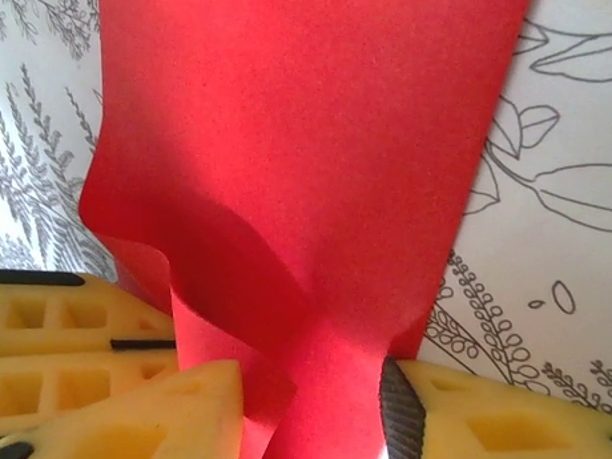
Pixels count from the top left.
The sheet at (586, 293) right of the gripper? yes
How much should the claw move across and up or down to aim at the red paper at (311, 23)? left: 1 millimetre, up: 60 millimetres
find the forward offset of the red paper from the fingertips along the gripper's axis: 13 millimetres
